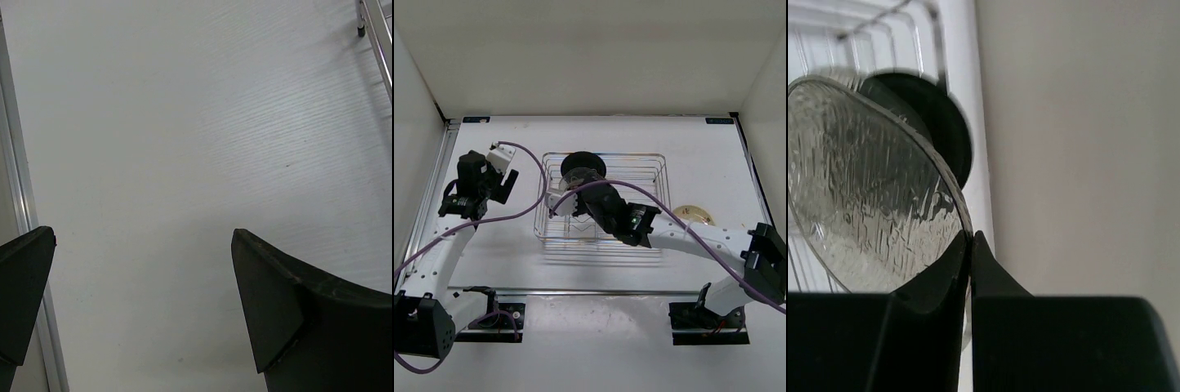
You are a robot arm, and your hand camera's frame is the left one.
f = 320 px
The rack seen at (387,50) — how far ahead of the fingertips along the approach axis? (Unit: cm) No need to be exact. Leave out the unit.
10

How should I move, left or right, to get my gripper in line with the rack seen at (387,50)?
right

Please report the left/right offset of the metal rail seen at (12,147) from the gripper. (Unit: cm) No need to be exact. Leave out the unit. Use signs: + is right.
-20

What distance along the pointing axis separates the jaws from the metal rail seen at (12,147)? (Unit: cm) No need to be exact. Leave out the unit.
27

